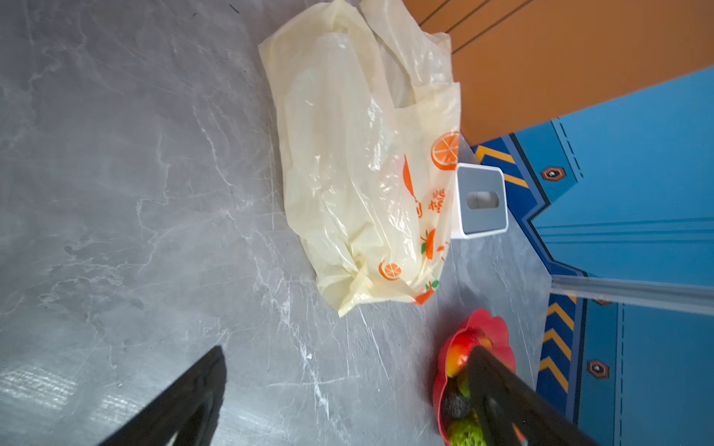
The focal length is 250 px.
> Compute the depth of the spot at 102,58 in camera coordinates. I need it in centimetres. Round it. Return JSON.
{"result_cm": 23}
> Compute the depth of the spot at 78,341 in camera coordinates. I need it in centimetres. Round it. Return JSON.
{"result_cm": 21}
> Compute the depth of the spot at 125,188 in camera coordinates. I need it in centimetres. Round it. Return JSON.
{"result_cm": 23}
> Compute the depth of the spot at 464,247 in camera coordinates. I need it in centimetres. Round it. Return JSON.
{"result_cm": 53}
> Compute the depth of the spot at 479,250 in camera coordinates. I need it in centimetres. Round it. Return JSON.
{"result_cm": 57}
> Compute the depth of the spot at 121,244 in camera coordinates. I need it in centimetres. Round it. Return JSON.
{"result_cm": 23}
